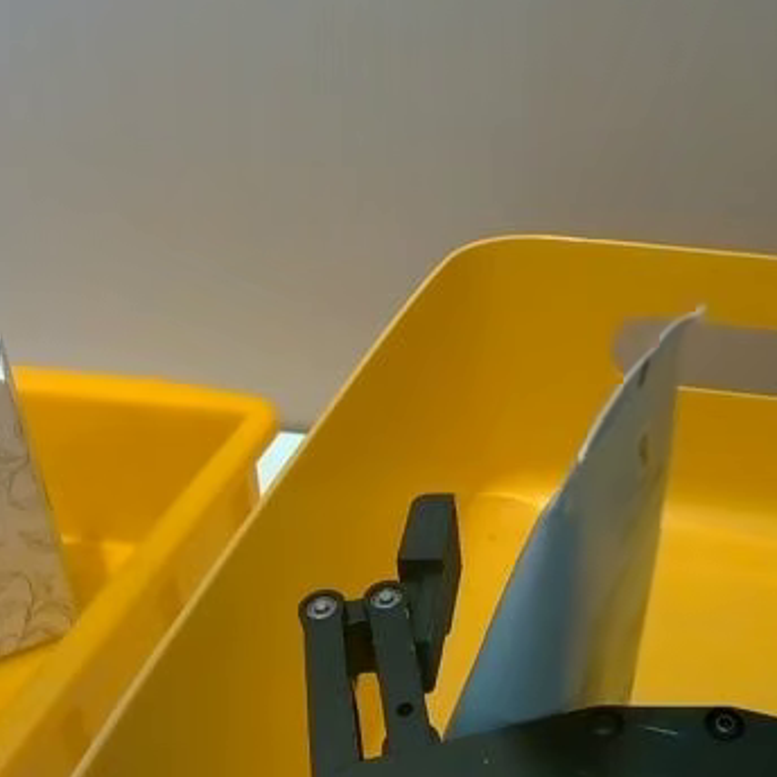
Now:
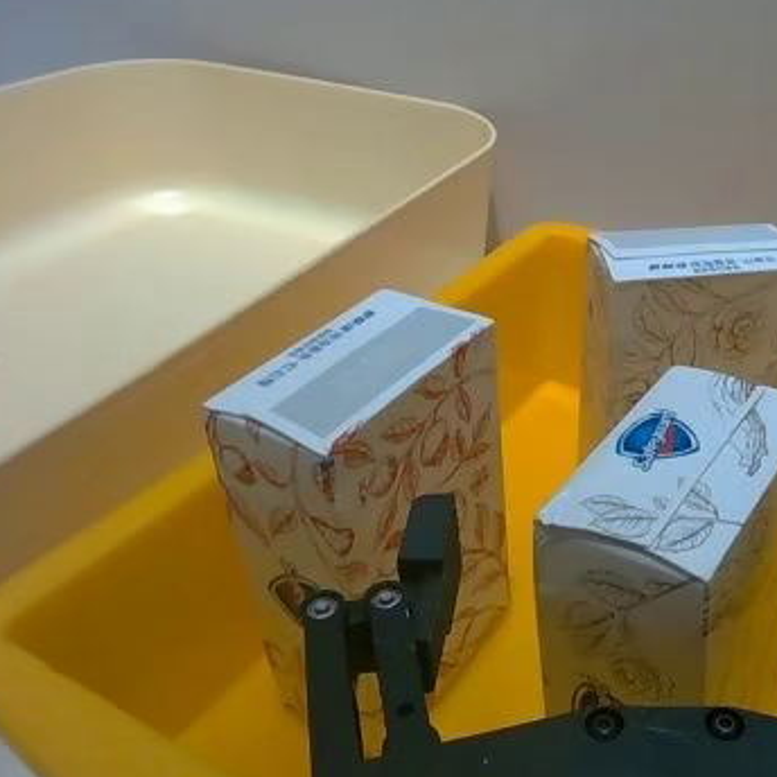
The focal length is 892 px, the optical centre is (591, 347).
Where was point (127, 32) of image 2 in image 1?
out of view
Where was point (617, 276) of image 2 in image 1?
out of view
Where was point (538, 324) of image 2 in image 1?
out of view
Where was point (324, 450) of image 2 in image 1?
out of view
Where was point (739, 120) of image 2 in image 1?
[71, 216]
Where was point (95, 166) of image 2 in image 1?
out of view
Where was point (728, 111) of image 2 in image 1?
[57, 209]
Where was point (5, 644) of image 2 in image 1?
out of view
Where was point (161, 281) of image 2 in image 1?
out of view
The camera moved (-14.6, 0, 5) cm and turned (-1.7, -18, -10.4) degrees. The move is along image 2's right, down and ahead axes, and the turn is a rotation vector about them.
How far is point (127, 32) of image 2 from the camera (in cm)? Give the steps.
In image 1: out of view, so can't triangulate
Depth by eye: about 51.7 cm
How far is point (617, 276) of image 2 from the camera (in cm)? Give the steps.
In image 1: out of view, so can't triangulate
Depth by eye: about 23.7 cm
